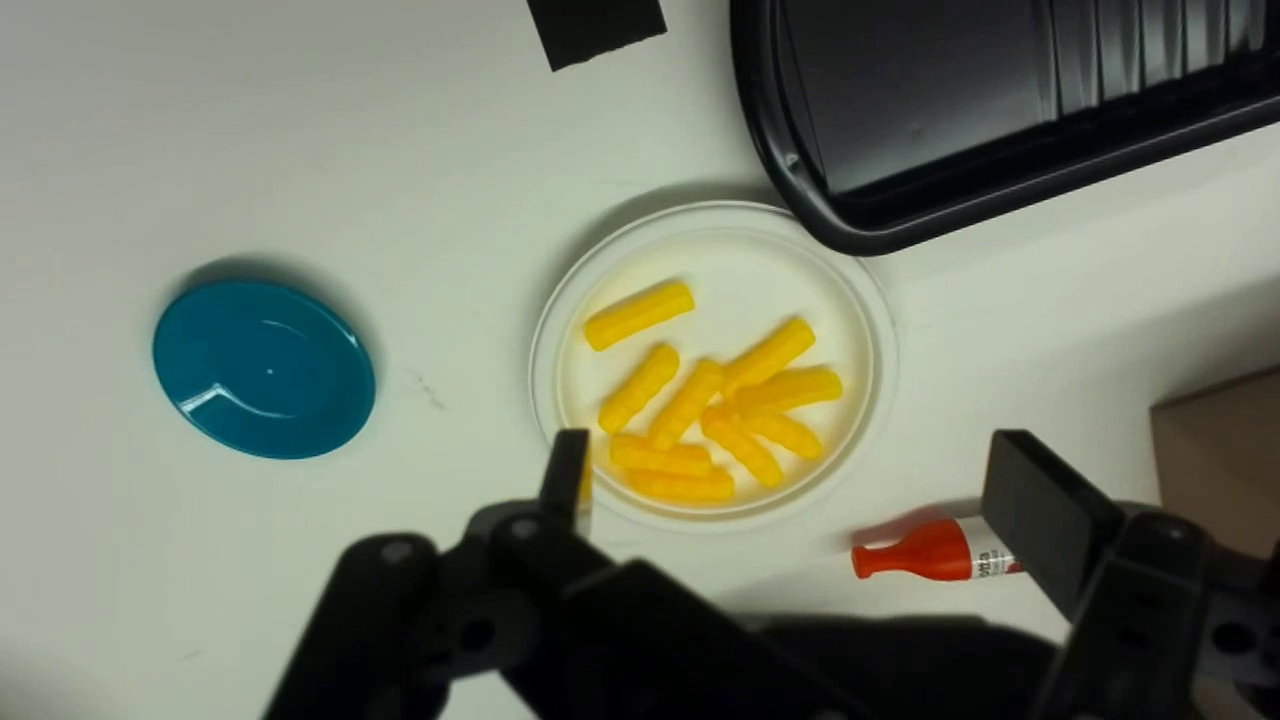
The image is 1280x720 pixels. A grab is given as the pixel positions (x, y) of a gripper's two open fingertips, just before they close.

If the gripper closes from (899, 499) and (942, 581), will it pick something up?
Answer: Yes

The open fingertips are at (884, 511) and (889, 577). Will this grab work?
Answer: Yes

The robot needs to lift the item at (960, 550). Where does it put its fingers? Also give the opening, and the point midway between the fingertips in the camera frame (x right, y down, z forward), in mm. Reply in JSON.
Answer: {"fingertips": [[838, 559], [995, 527]], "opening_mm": 88, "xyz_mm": [152, 101, 412]}

